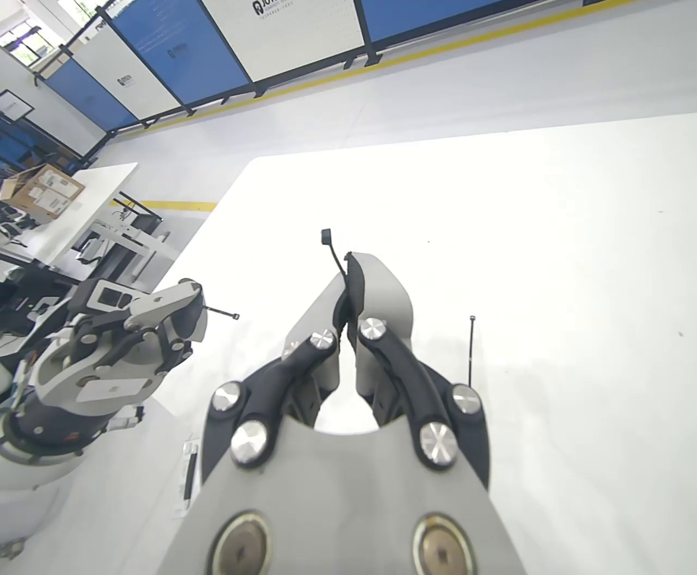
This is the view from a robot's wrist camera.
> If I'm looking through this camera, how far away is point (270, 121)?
206.8 cm.
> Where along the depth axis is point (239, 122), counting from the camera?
226.2 cm.
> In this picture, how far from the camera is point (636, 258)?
25.5 cm.
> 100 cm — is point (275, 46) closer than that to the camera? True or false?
False.
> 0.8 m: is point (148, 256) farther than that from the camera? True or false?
True.
